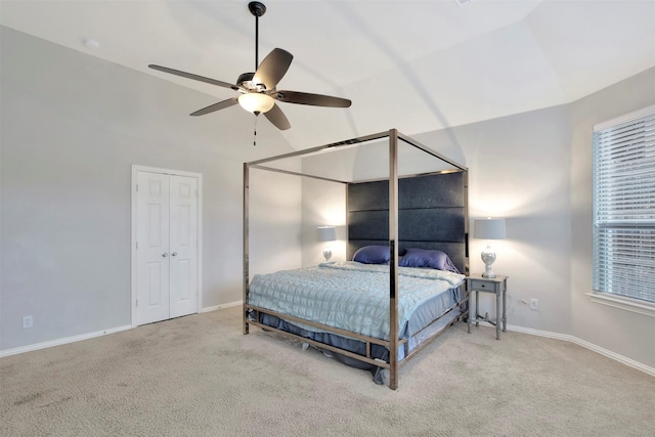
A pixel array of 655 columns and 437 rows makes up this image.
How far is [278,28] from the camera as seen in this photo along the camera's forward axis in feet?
9.88

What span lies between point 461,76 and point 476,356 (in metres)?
3.04

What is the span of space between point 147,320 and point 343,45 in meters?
4.20

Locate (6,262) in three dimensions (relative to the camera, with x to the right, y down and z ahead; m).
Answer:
(-3.26, 0.45, 3.08)

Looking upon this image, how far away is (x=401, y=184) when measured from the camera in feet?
15.3

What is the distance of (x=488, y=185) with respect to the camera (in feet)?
13.0

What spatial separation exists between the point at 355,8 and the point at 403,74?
1.19 m

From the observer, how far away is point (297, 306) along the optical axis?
3088mm

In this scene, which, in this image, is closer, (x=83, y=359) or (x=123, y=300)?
(x=83, y=359)

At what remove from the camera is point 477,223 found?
372 cm

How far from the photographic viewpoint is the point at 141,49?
138 inches

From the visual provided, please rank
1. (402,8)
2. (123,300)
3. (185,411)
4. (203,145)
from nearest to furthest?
(185,411) → (402,8) → (123,300) → (203,145)

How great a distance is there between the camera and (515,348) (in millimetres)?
3182

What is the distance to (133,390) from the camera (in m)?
2.40

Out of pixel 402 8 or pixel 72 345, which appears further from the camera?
pixel 72 345

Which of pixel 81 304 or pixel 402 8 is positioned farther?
pixel 81 304

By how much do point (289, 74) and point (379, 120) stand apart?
5.03 feet

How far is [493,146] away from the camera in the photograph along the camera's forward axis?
3924 millimetres

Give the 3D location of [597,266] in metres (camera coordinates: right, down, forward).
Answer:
(2.80, 0.50, 3.15)

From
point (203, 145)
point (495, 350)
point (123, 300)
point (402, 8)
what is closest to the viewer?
point (402, 8)

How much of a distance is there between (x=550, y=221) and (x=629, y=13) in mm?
2008

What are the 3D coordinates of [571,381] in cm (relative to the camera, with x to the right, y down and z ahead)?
(202, 134, 250)

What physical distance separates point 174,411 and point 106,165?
3.06 m
